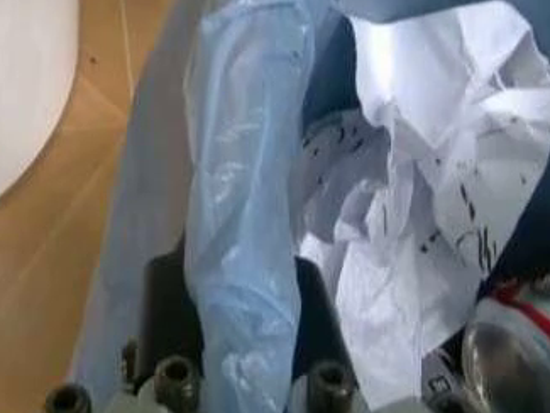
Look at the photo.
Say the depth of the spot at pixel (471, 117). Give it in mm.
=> 183 mm
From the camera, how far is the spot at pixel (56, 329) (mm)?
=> 411 mm
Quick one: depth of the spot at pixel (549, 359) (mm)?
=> 196 mm
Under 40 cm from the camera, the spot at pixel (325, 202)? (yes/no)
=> yes
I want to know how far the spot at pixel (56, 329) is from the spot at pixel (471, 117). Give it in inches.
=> 13.3 in
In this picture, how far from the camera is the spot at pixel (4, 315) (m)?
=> 0.402 m
